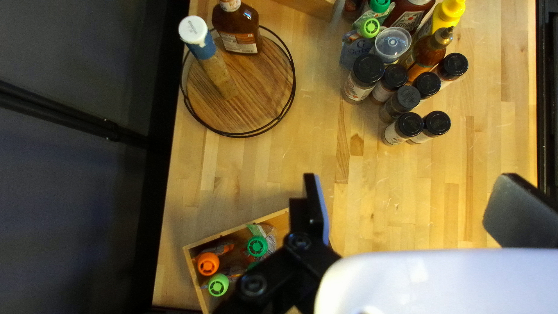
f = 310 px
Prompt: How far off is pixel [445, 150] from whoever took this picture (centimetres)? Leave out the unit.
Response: 63.8

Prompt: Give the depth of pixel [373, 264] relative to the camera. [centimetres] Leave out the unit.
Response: 7.7

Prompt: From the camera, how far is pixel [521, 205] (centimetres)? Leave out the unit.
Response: 12.8

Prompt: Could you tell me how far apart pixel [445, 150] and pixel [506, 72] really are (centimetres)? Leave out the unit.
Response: 21.6

